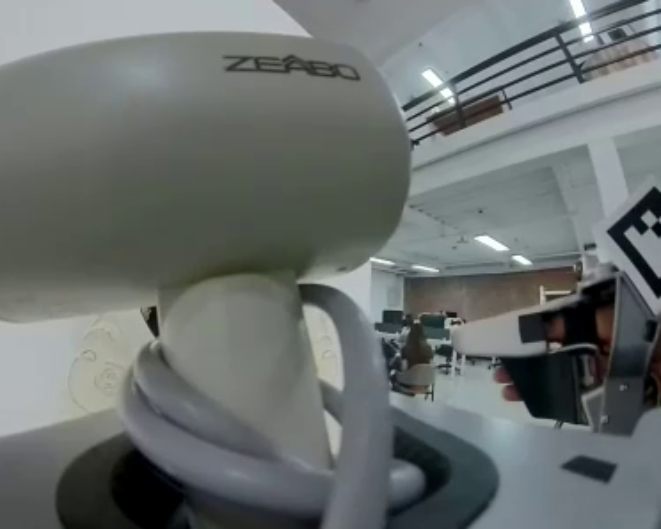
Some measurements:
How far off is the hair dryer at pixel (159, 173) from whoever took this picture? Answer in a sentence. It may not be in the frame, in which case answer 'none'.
That's 5.7 centimetres.
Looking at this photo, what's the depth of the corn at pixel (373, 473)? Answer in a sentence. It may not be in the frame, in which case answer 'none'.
none
